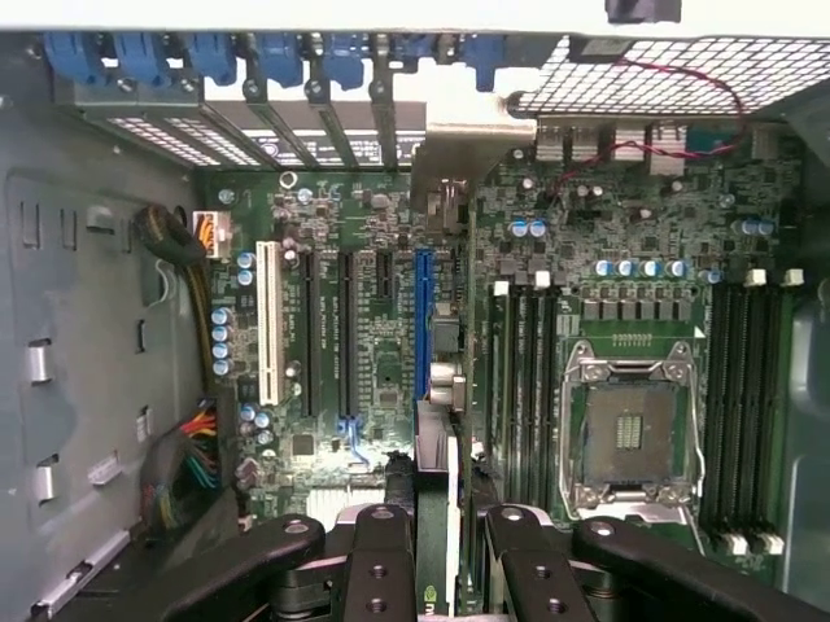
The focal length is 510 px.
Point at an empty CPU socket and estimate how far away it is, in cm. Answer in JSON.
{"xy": [637, 421], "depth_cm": 28.4}
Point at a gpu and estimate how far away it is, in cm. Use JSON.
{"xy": [437, 461], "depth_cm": 13.1}
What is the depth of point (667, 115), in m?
0.235
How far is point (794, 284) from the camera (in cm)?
26.6
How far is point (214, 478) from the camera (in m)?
0.260
